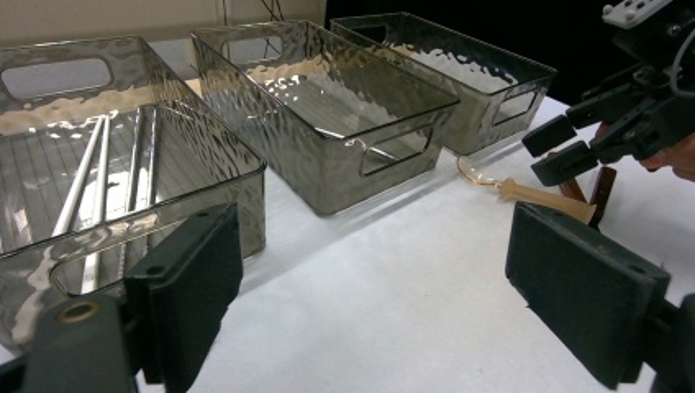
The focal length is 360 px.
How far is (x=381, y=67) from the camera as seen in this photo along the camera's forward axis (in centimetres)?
38.7

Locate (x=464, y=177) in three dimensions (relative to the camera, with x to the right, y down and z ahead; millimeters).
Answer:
(121, -20, 366)

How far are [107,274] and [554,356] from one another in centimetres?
29.2

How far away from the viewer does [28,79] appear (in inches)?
13.78

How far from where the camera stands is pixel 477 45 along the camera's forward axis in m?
0.49

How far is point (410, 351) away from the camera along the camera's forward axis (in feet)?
0.71

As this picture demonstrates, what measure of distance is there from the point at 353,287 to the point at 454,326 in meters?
0.07

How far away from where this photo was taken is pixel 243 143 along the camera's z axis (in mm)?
233

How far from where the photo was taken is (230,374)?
7.70 inches

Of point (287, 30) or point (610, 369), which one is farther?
point (287, 30)

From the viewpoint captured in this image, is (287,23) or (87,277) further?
(287,23)

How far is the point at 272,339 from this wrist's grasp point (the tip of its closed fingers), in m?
0.14

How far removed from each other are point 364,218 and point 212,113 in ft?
0.47

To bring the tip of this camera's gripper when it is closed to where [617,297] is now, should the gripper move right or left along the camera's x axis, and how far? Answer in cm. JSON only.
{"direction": "right", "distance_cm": 4.0}

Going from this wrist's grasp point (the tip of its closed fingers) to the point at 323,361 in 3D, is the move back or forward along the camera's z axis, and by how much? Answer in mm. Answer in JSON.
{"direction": "forward", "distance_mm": 93}

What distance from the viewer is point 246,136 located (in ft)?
1.17

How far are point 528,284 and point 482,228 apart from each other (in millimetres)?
232

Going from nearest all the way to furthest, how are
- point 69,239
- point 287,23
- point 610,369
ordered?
1. point 610,369
2. point 69,239
3. point 287,23

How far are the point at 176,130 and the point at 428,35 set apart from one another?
39.4 centimetres

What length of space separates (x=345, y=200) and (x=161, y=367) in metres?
0.23

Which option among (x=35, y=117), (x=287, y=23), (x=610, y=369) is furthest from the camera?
(x=287, y=23)

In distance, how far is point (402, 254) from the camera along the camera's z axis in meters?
0.28

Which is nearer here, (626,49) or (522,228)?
(522,228)

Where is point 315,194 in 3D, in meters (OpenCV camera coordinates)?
(-0.026, -0.002, 0.287)

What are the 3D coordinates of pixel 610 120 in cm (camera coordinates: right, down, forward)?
(21.9, -6.4, 29.3)

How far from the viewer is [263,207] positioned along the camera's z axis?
0.771 ft

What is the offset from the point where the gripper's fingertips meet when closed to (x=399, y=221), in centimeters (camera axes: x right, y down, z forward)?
(3.4, 1.4, 19.1)
